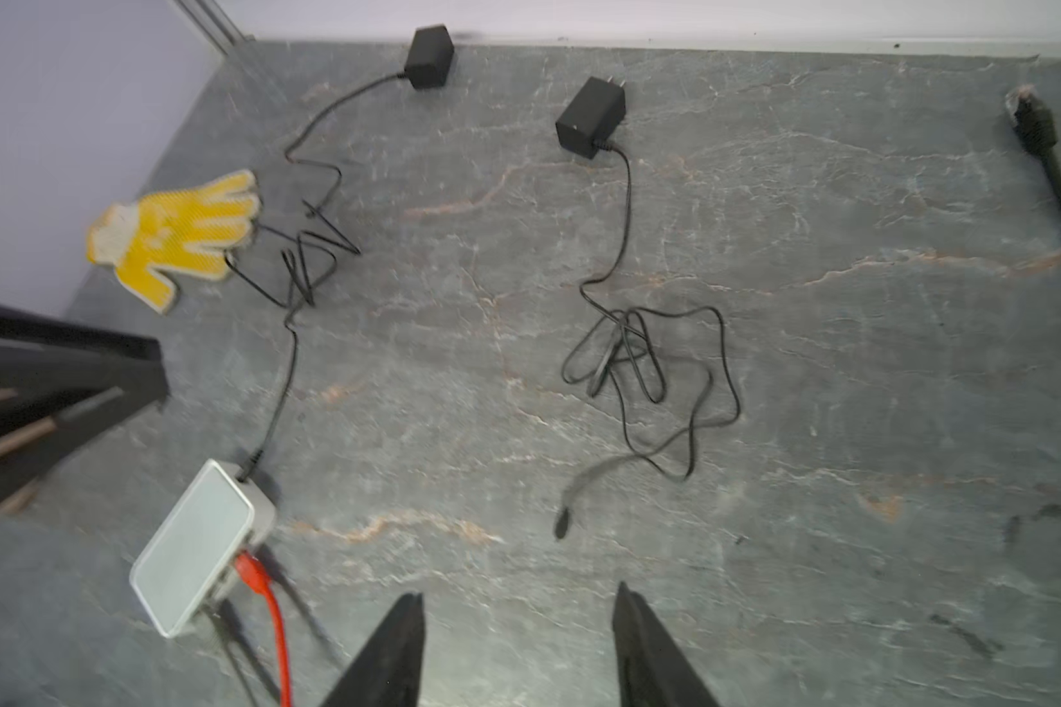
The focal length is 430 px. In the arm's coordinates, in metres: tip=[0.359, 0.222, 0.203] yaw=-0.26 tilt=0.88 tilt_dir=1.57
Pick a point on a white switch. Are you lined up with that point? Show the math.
White switch: at (196, 547)
Spot straight below the gripper: (604, 575)
Error right in the image ~ -0.302 m
Error up in the image ~ 0.017 m
Image right, in the arm's axes = (cos(yaw), sin(yaw)) = (cos(-0.26), sin(-0.26)) = (0.966, -0.257)
Image up, in the arm's axes = (-sin(yaw), cos(yaw)) = (0.257, 0.966)
Move = error right * image right + error up * image up = -0.302 * (0.966, -0.257) + 0.017 * (0.257, 0.966) = (-0.287, 0.094) m
New position = tip + move = (0.359, 0.222) + (-0.287, 0.094) = (0.072, 0.316) m
Distance to move = sqrt((-0.287)**2 + 0.094**2) = 0.302 m
Lined up (within 0.02 m)? 0.302 >= 0.02, so no
